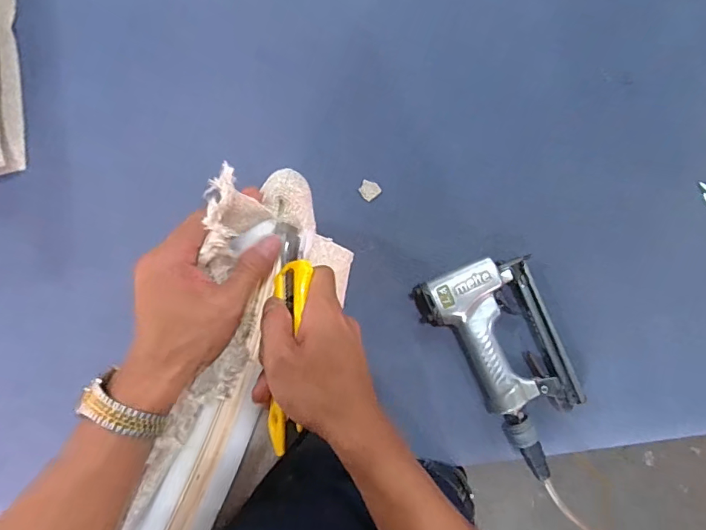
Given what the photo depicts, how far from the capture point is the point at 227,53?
62.4cm

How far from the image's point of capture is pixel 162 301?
332mm

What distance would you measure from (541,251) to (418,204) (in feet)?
0.511

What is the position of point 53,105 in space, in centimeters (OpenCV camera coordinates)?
(-36.7, -20.0, 63.9)

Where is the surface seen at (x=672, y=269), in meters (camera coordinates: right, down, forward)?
(0.375, 0.006, 0.501)

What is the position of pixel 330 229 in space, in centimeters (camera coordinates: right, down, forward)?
(-2.4, -4.4, 57.6)

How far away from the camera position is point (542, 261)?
20.57 inches

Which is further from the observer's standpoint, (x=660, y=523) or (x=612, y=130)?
(x=660, y=523)

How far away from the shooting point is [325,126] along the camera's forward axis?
597mm

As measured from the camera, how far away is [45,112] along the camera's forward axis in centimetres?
63.9

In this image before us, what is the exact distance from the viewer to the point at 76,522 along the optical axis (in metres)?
0.311

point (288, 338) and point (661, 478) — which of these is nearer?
point (288, 338)

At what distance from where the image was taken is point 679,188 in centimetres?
50.9

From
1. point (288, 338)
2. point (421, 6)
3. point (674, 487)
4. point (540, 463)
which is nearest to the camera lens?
point (288, 338)

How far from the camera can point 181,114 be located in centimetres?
64.4

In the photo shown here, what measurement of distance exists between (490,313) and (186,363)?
0.319m

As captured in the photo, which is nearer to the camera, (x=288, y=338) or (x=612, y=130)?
(x=288, y=338)

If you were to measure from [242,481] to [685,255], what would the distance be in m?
0.528

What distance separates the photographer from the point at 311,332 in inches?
12.93

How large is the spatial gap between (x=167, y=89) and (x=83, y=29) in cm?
12.0

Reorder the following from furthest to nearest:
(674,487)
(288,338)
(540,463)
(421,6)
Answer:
(674,487), (421,6), (540,463), (288,338)

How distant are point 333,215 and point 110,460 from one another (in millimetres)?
341

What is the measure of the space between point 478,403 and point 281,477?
0.232 metres
